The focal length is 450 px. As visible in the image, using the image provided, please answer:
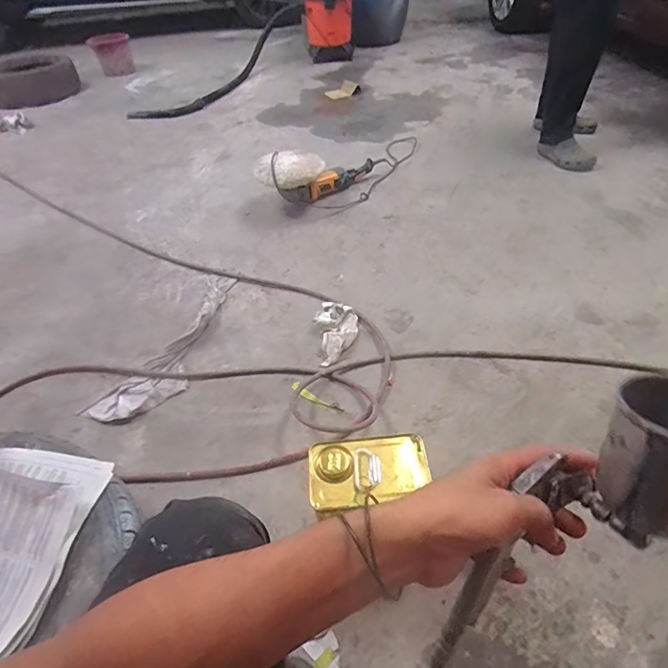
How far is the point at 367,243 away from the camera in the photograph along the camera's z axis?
5.007ft

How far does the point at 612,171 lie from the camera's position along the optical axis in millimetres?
1772

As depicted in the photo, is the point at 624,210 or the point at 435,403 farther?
the point at 624,210

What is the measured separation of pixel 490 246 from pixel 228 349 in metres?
0.907

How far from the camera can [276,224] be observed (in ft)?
5.316

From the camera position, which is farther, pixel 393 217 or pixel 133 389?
pixel 393 217

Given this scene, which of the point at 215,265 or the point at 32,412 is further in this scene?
the point at 215,265

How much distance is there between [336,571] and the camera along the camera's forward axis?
0.299 metres

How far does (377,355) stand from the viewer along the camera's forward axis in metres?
1.123

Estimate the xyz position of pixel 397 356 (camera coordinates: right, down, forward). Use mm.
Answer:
(156, 56, 1120)

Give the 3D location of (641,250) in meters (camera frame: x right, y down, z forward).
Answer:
(0.943, -0.256, 1.392)

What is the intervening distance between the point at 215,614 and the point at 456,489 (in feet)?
0.581

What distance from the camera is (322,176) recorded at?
173.2 cm

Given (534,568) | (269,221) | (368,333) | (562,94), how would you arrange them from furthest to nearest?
(562,94), (269,221), (368,333), (534,568)

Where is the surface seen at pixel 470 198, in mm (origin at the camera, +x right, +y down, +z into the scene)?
(514, -509, 1707)

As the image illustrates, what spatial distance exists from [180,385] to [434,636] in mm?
753

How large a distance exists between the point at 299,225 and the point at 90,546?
1.210m

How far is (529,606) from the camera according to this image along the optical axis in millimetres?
720

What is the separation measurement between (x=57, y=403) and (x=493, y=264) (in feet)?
4.157

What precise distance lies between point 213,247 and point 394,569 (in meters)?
1.431

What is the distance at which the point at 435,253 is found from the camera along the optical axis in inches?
57.40

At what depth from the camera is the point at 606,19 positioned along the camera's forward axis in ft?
5.430

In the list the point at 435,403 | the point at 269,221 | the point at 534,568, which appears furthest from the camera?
the point at 269,221
